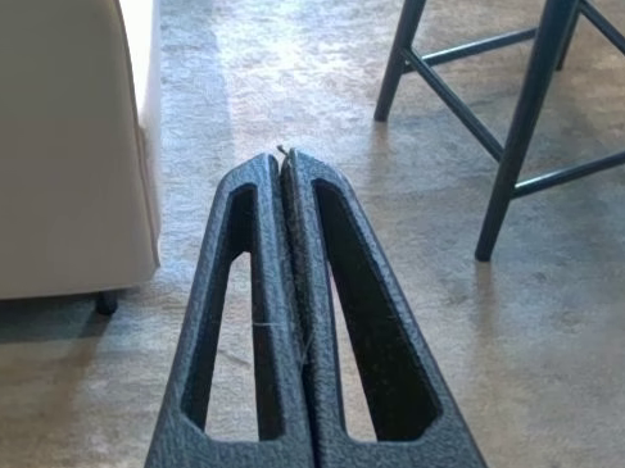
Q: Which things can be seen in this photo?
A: The photo shows a gripper's two fingers, a pale upholstered piece of furniture, the dark legs of a stool or chair, and a mottled floor.
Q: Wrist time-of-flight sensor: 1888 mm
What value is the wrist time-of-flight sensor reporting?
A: The wrist time-of-flight sensor is reporting 1888 mm.
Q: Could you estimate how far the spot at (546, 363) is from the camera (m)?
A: ~1.27m
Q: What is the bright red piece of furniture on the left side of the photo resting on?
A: The piece of furniture on the left is not bright red but pale cream or beige, and it rests on a short dark foot.
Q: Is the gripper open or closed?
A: The gripper is closed, with its two fingers pressed together.
